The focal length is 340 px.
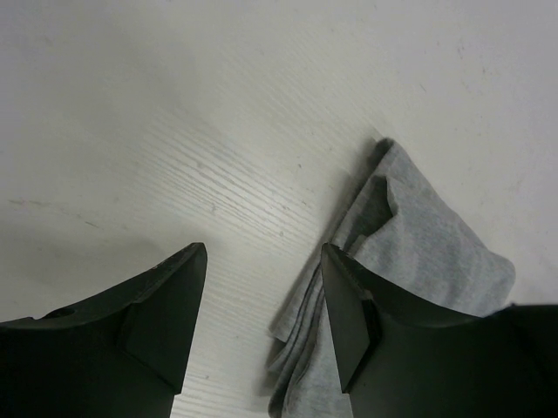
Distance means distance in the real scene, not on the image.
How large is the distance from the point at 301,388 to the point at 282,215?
0.10 meters

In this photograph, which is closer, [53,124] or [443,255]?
[53,124]

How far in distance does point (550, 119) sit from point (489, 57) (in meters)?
0.15

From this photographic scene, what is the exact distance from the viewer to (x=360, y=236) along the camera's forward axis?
0.22m

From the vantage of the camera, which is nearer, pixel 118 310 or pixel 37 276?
pixel 118 310

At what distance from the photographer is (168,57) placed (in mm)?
175

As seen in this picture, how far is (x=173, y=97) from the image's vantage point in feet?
0.58

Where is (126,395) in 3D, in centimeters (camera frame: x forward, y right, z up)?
(7.5, -3.2, -4.0)

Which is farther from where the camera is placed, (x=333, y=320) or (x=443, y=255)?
(x=443, y=255)

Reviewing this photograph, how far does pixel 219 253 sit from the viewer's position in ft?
0.64

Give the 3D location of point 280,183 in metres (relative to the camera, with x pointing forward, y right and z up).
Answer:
(0.215, 0.005, 0.019)

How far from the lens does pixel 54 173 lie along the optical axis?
0.15 m

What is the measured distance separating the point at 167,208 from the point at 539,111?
43.9cm

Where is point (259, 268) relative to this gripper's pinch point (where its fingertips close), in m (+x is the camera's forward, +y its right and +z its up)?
(0.061, -0.003, -0.017)

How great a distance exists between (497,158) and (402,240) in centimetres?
20.7

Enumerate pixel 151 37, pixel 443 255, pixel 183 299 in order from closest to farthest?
pixel 183 299 < pixel 151 37 < pixel 443 255

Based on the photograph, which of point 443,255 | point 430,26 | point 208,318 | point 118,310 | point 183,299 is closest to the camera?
point 118,310

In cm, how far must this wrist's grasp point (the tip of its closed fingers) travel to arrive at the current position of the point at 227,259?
5.5

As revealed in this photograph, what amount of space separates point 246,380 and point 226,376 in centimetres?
1.5

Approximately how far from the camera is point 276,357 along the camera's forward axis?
21.4cm

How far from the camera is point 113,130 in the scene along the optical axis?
16.4 centimetres

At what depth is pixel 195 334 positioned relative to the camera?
0.19 metres

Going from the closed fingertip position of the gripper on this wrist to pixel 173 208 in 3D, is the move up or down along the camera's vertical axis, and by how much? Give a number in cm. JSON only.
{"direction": "up", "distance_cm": 1.9}

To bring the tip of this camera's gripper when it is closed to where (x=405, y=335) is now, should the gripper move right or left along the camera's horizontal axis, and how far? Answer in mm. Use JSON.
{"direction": "right", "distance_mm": 27}

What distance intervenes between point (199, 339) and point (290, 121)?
0.467 feet

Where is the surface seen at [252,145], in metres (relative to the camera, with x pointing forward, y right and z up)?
(0.203, -0.012, 0.041)

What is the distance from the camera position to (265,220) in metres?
0.21
